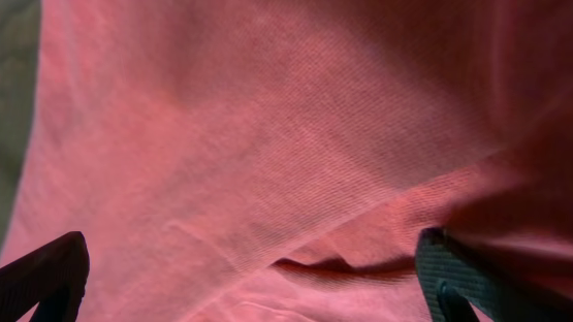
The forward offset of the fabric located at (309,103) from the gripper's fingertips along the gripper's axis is 1.8 centimeters.
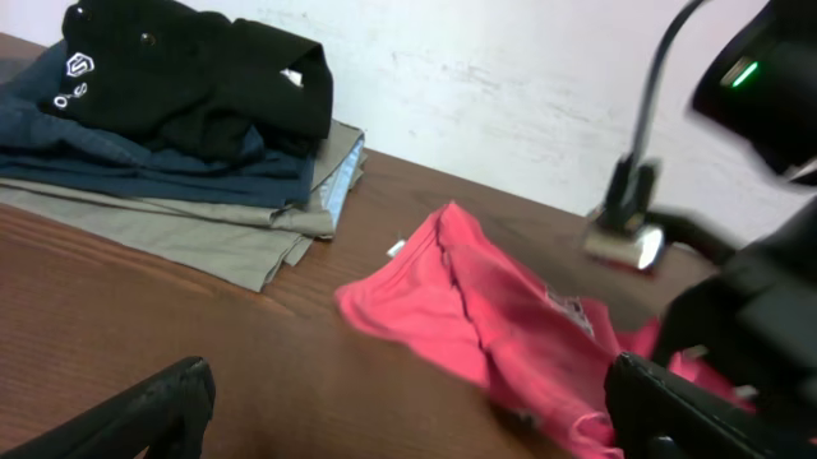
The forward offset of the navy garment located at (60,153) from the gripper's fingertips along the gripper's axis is 23.7 centimeters.
